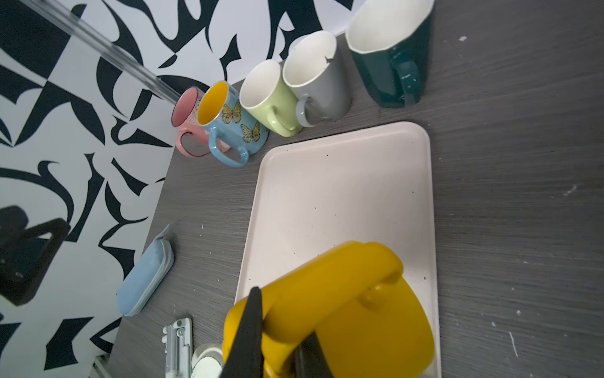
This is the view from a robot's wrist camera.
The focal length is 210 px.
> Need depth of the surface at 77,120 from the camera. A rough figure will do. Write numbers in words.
Fifty-four centimetres
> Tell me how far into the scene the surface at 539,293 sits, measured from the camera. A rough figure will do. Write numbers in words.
Eighteen centimetres
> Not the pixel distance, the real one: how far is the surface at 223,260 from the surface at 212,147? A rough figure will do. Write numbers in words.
Twenty centimetres
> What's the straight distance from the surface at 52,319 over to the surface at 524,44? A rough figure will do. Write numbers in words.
Ninety-six centimetres
